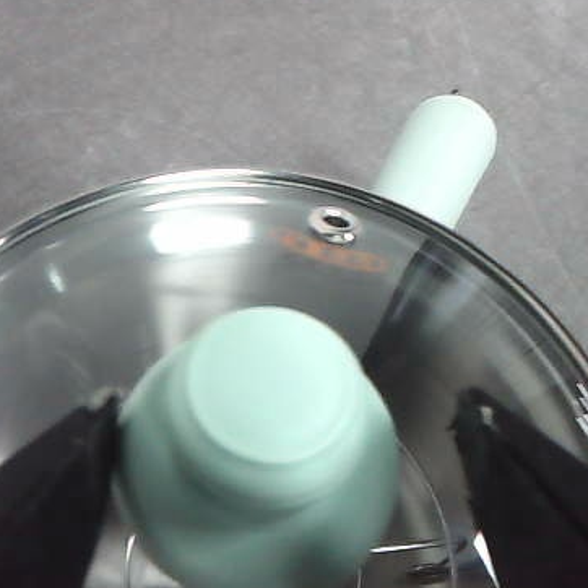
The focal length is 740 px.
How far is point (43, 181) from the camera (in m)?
0.365
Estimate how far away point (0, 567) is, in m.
0.083
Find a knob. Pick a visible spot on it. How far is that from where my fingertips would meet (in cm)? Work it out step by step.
Where the fingertips would meet: pixel (294, 415), depth ~ 12.3 cm
Knob: pixel (257, 452), depth ~ 10.6 cm
Ahead = object depth - fingertip depth = 10.6 - 12.3 = -1.7 cm
Right of the fingertips ~ -0.5 cm
Down from the fingertips ~ 0.1 cm
Straight-line distance = sqrt(ahead**2 + right**2 + down**2) = sqrt((-1.7)**2 + (-0.5)**2 + 0.1**2) = 1.8 cm
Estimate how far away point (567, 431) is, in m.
0.162
